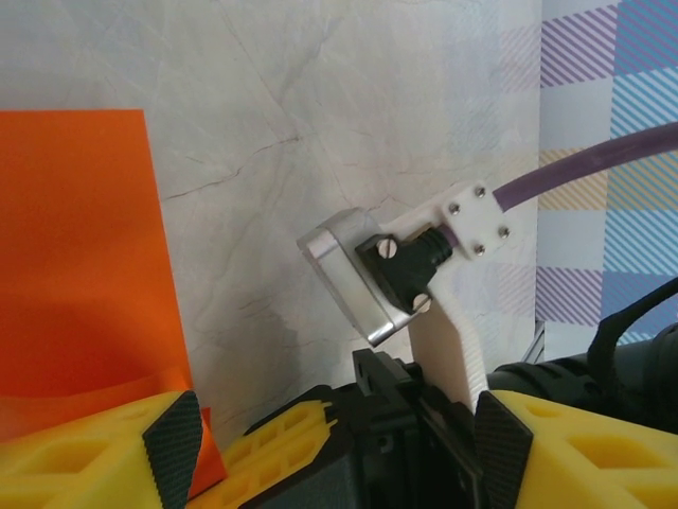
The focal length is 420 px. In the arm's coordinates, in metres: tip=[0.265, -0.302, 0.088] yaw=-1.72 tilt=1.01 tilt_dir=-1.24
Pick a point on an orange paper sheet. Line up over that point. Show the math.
Orange paper sheet: at (90, 323)
Where the gripper would land: (165, 361)
Error right in the picture ≈ -0.024 m
Error up in the picture ≈ 0.017 m
Picture right, in the arm's axes = (cos(yaw), sin(yaw)) = (cos(-1.72), sin(-1.72)) = (-0.149, -0.989)
Picture up, in the arm's axes = (-sin(yaw), cos(yaw)) = (0.989, -0.149)
Move = error right * picture right + error up * picture up = -0.024 * (-0.149, -0.989) + 0.017 * (0.989, -0.149) = (0.020, 0.021) m
New position = tip + move = (0.265, -0.302) + (0.020, 0.021) = (0.285, -0.281) m
Length of the move = sqrt(0.020^2 + 0.021^2) = 0.029 m
Already lined up (within 0.02 m)? 0.029 >= 0.02, so no
